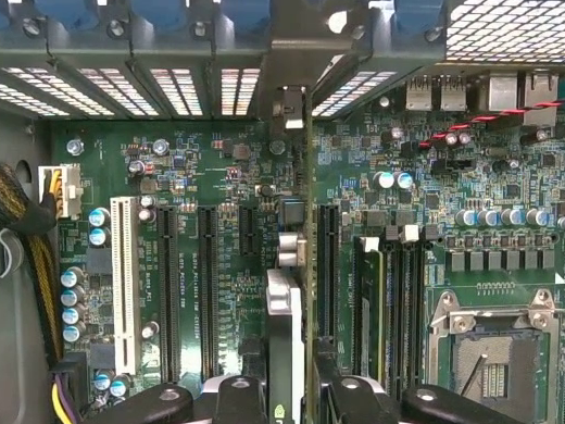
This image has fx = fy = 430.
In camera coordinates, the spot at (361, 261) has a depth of 0.222 m.
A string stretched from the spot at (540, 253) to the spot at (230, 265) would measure 0.171 m.
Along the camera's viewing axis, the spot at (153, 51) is 0.108 m out.
